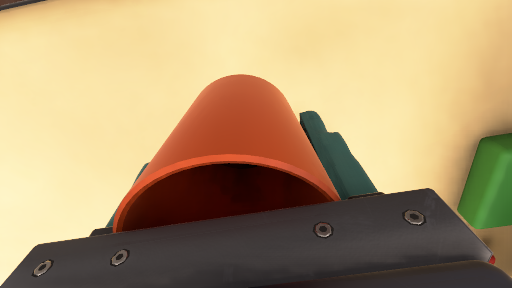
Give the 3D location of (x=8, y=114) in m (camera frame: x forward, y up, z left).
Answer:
(0.275, 0.033, 0.277)

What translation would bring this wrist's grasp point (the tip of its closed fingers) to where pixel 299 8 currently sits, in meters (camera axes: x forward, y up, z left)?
(0.075, 0.121, -0.048)

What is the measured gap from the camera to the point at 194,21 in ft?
0.760

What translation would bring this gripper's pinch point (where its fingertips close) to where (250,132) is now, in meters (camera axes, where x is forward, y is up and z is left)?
(-0.083, -0.001, -0.006)

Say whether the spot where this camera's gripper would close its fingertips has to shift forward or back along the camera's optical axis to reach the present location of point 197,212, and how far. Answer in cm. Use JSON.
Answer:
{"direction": "back", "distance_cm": 3.2}

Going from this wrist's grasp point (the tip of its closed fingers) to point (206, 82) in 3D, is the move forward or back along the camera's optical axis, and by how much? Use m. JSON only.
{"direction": "forward", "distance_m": 0.109}

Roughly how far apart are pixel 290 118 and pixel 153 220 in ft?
0.216

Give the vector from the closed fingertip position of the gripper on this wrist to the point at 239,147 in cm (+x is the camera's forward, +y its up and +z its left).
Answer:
(-9.1, -0.6, -0.3)

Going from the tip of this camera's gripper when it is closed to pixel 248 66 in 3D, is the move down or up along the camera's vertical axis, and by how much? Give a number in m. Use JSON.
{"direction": "up", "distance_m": 0.075}

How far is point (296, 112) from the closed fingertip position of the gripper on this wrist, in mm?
143

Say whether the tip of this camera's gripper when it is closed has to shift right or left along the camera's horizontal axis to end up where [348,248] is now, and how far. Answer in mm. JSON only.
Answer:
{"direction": "right", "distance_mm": 27}

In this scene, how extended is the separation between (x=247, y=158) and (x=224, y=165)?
0.338 ft

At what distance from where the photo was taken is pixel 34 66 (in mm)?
250

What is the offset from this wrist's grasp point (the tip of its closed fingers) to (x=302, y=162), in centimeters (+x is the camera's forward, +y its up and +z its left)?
(-8.8, -1.0, -1.9)

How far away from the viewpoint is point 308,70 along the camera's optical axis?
257 mm

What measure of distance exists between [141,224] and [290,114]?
0.071m

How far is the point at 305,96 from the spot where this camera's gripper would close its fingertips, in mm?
142

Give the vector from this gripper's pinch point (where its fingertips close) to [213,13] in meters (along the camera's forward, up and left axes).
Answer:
(0.076, 0.116, 0.032)

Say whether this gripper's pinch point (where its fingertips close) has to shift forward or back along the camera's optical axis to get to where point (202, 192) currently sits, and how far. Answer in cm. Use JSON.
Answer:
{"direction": "back", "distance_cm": 2.1}

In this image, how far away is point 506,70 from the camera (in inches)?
10.29
